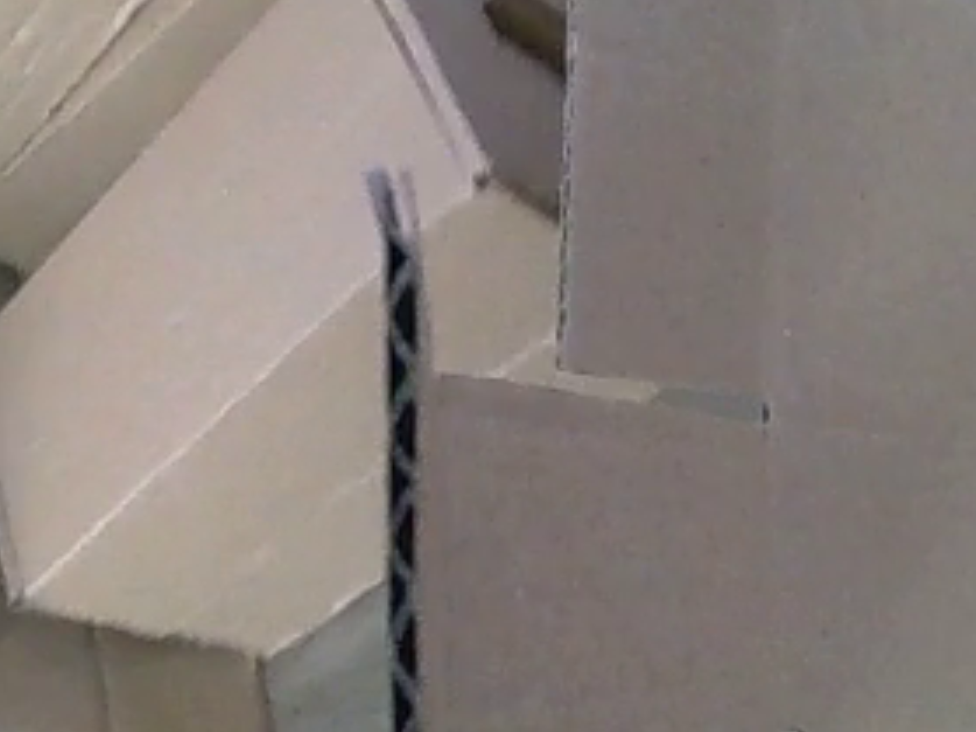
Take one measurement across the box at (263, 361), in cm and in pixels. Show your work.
Physical size ≈ 19.6 cm
Edge pixels: (45, 607), (531, 61)
Apparent size = √((531 − 45)² + (607 − 61)²) = 731 px
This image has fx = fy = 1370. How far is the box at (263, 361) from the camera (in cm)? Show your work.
Distance = focal length × physical size / apparent size = 1370 × 19.6 / 731 = 36.7 cm
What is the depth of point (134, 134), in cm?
41.7
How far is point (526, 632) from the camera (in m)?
0.12
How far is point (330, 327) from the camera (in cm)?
31.8
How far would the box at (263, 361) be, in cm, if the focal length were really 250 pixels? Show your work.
Distance = focal length × physical size / apparent size = 250 × 19.6 / 731 = 6.7 cm
